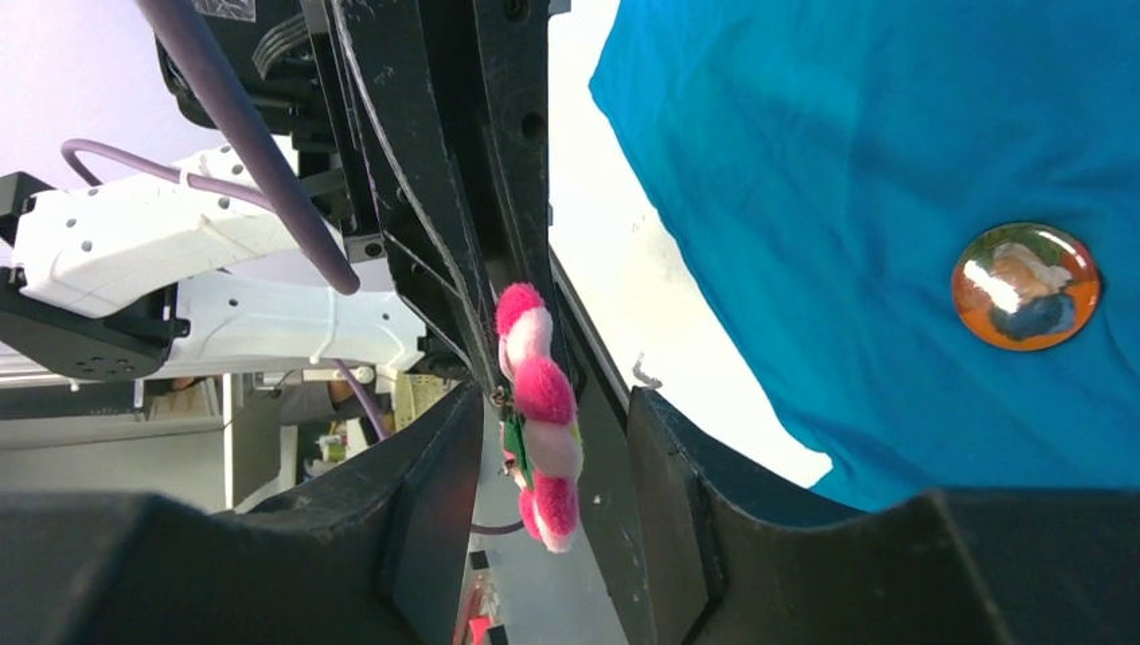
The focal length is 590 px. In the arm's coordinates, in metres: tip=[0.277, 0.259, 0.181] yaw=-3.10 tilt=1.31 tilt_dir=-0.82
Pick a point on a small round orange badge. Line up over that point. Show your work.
Small round orange badge: pixel (1027, 278)
Going straight down, the gripper lands at: (972, 362)
Error right in the picture ≈ 0.018 m
Error up in the picture ≈ 0.030 m
Picture right, in the arm's axes = (cos(yaw), sin(yaw)) = (cos(-3.10), sin(-3.10)) = (-0.999, -0.042)
Picture up, in the arm's axes = (-sin(yaw), cos(yaw)) = (0.042, -0.999)
Move = error right × picture right + error up × picture up = 0.018 × (-0.999, -0.042) + 0.030 × (0.042, -0.999) = (-0.017, -0.031) m
New position = tip + move = (0.277, 0.259) + (-0.017, -0.031) = (0.260, 0.228) m
Distance to move = √((-0.017)² + (-0.031)²) = 0.035 m
Lined up already (within 0.02 m)? 0.035 ≥ 0.02, so no
